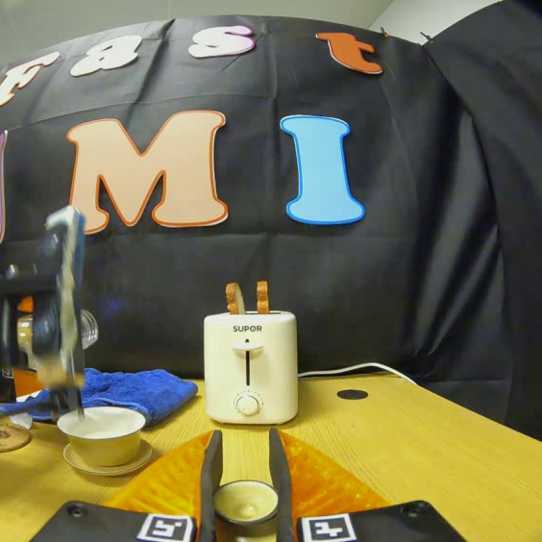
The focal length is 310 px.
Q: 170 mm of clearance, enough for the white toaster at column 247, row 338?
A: yes
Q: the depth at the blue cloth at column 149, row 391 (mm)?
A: 417
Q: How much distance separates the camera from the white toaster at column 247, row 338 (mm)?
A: 381
